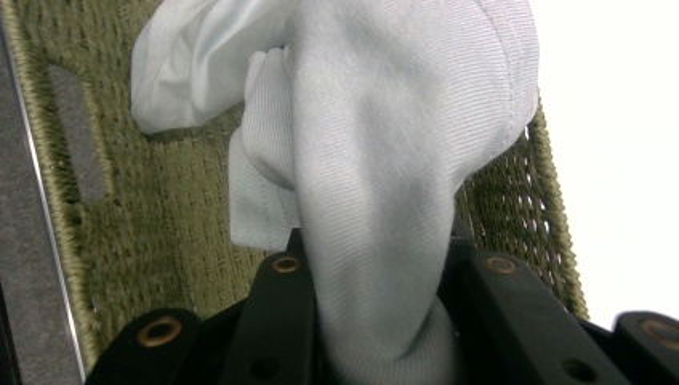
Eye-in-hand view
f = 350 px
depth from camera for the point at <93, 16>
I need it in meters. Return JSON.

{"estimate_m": 0.243}

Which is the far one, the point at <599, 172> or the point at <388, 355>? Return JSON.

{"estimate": "point at <599, 172>"}

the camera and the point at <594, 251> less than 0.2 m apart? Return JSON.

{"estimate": false}

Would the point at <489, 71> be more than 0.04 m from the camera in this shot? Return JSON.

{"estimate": true}

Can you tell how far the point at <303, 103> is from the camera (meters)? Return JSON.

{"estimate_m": 0.079}

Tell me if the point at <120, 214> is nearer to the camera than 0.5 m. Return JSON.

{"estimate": true}

